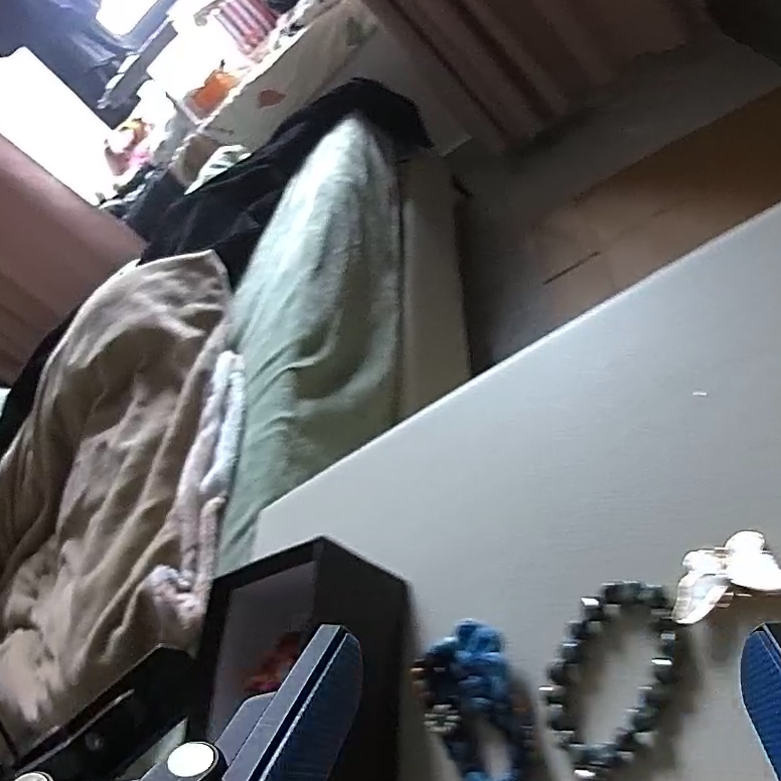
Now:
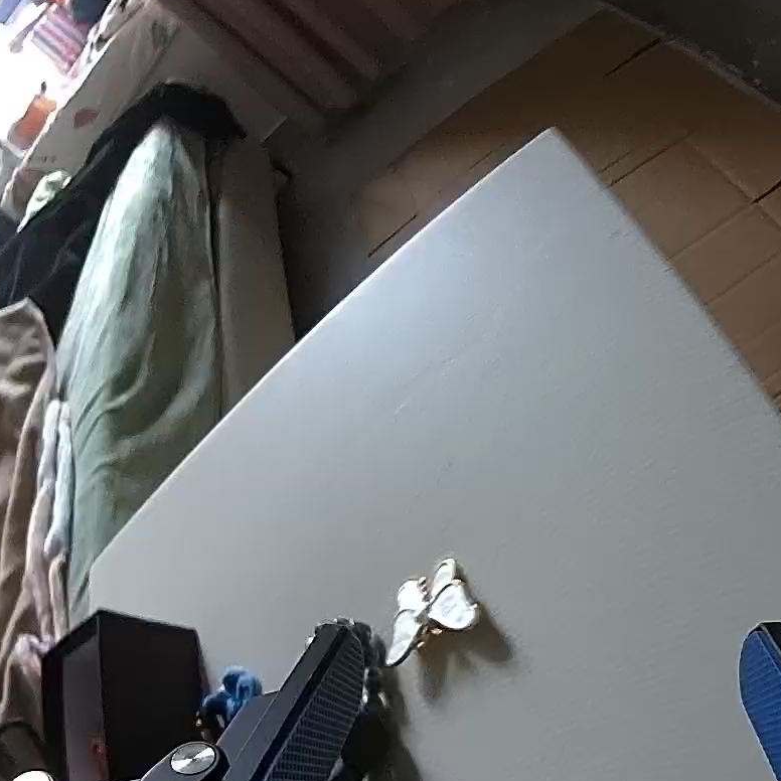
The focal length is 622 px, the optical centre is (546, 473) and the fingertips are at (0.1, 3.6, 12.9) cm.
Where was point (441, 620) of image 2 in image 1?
[749, 585]
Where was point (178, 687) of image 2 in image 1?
[383, 634]
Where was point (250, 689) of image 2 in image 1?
[491, 643]
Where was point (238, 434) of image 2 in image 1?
[485, 399]
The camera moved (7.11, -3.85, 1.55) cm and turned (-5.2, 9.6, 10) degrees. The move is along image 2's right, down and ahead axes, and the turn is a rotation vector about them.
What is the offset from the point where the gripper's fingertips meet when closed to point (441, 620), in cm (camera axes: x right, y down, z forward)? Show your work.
Match in image 1: (749, 585)
Lens distortion: small
Without the rotation = (749, 585) rotated by (5.2, -9.6, -10) degrees = (648, 498)
Shift in x = 648 − 441 = 207 px
Pixels from centre = 648 − 546 = 102 px
Depth = (focal length × move right − pixels from centre × move ahead) ÷ shift = (622 × 7.11 − 102 × 1.55) ÷ 207 = (4422.42 − 158.1) ÷ 207 = 4264.32 ÷ 207 = 20.6 cm
Right of the camera ≈ -3.6 cm
Down from the camera ≈ 5.0 cm
Offset = (right, down, depth) − fingertips = (-3.6, 5.0, 20.6) − (0.1, 3.6, 12.9) = (-3.7, 1.4, 7.7) cm
Would the fingertips close on that exact spot? no
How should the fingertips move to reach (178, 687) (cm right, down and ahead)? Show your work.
Match in image 1: (383, 634)
Lens distortion: too large to triangulate
Depth by eye ≈ 25.5 cm
Right of the camera ≈ -18.2 cm
Down from the camera ≈ 10.6 cm
Offset = (right, down, depth) − fingertips = (-18.2, 10.6, 25.5) − (0.1, 3.6, 12.9) = (-18.3, 7.0, 12.6) cm
Would the fingertips close on that exact spot? no
